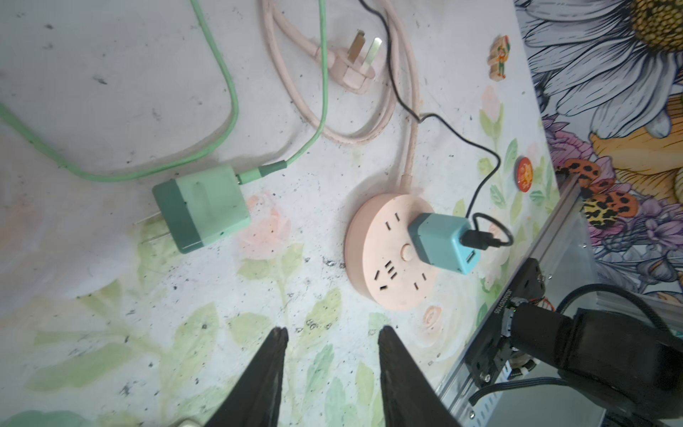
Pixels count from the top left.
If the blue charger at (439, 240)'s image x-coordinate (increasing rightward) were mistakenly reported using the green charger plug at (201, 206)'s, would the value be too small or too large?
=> Too small
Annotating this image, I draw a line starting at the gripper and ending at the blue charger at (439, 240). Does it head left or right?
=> Right
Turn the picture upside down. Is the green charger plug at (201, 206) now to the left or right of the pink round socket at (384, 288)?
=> Right
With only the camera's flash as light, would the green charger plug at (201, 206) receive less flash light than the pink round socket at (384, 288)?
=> No
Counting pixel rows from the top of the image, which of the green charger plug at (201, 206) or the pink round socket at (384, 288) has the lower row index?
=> The green charger plug
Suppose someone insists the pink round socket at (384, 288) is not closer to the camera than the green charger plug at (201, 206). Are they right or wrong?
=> Right
